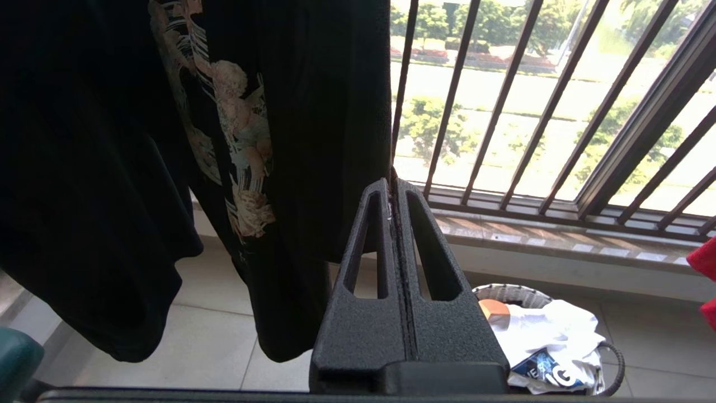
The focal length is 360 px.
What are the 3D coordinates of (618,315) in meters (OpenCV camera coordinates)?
(0.964, 0.398, 1.336)

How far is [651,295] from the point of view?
1.322 m

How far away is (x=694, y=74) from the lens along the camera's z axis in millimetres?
877

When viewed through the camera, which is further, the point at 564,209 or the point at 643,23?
the point at 564,209

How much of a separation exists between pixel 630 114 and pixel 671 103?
9.2 cm

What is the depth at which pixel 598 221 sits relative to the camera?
121.8 centimetres

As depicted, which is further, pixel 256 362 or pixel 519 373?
pixel 256 362

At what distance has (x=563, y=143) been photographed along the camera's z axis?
1.090 metres

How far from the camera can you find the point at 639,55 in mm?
896

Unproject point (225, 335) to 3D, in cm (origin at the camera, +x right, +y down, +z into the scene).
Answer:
(-45.3, 43.9, 125.0)

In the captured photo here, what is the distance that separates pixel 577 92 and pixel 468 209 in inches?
17.76

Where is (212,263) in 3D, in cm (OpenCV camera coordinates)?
(-55.6, 21.4, 140.0)

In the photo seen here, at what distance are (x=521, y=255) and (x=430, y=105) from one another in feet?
1.997

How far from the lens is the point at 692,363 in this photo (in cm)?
123.8

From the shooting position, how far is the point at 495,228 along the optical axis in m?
1.230

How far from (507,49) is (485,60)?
0.057 meters

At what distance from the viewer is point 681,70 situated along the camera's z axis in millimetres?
886

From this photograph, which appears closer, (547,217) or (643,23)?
(643,23)

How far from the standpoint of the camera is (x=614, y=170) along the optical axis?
3.611ft

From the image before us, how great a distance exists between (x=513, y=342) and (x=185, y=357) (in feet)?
3.282

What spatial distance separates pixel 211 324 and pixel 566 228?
1.266 metres
